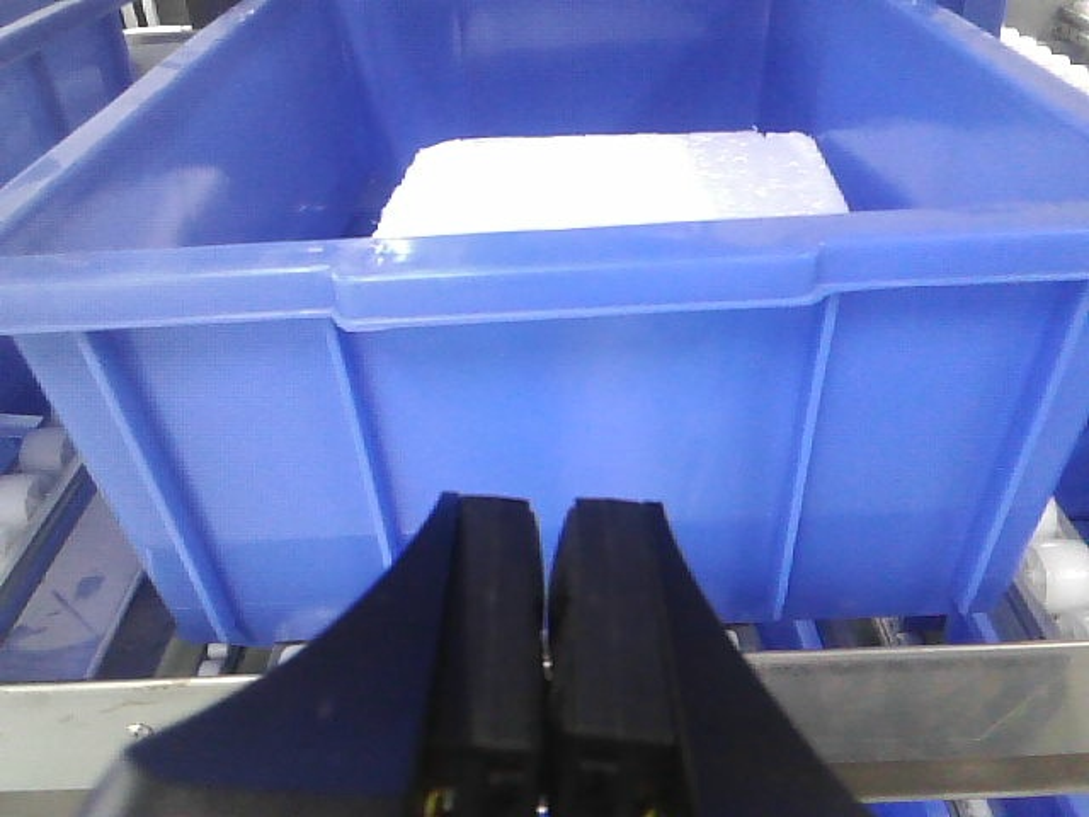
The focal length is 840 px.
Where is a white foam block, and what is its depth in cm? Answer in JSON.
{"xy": [613, 179], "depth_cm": 47.8}
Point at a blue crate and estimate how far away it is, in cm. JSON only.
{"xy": [562, 325], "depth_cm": 23.6}
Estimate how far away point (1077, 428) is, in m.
0.266
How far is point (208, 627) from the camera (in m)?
0.312
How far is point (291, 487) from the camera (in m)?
0.276
